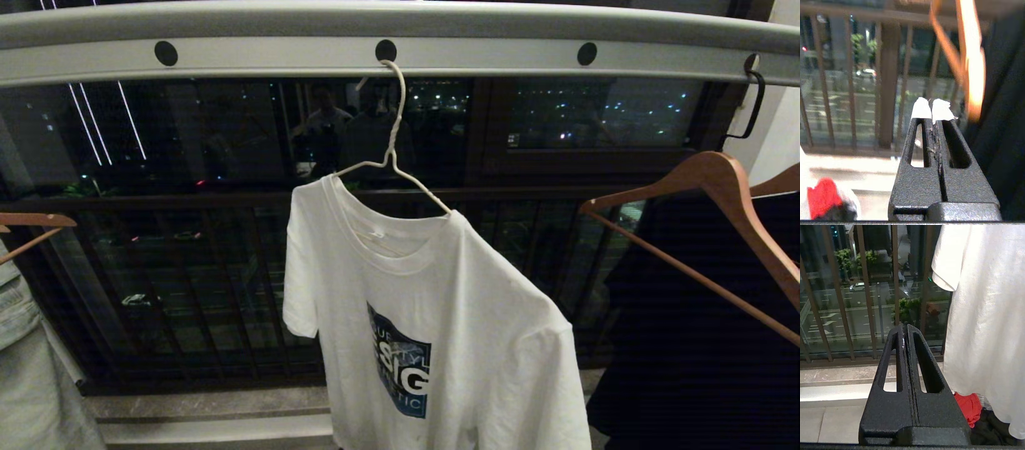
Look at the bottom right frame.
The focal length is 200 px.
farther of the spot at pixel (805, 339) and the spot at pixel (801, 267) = The spot at pixel (805, 339)
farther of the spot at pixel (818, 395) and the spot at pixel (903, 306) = The spot at pixel (818, 395)
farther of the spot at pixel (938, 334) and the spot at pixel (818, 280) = The spot at pixel (938, 334)
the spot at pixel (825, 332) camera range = 103.8 cm
